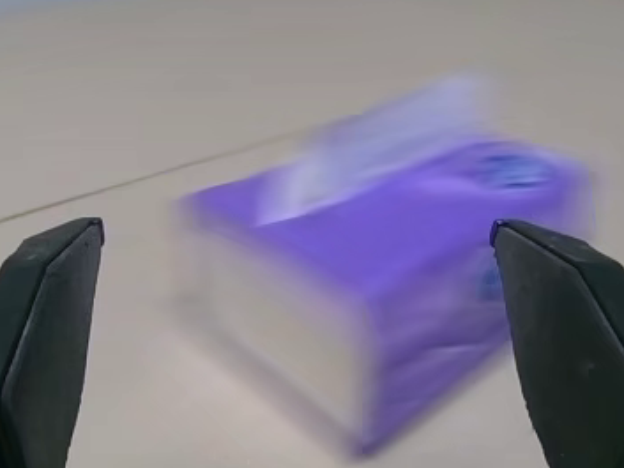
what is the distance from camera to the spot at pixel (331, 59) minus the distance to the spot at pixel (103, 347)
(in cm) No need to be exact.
33 centimetres

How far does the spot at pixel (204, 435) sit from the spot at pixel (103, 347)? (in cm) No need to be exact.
7 centimetres

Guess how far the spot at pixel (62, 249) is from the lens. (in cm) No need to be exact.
11 centimetres

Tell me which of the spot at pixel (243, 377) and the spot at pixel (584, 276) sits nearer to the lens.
The spot at pixel (584, 276)

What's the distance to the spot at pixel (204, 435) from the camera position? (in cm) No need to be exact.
24 centimetres

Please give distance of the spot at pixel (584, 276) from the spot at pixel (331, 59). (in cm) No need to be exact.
54 centimetres

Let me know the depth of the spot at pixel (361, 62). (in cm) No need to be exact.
60 centimetres

